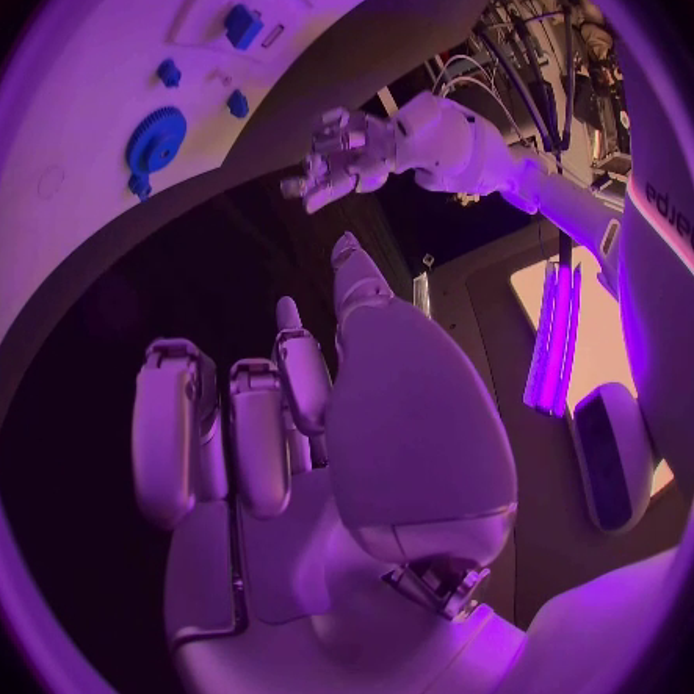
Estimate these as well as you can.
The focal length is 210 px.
**Question:** Which is closer to where the photo was taken from, the point at 459,334 or the point at 253,343?
**Answer:** The point at 253,343

**Question:** Give me the depth of the point at 204,339. Report lengths in centimeters. Round it.
**Answer:** About 48 cm

**Question:** So which is further, the point at 206,140 or the point at 199,263?
**Answer:** The point at 199,263

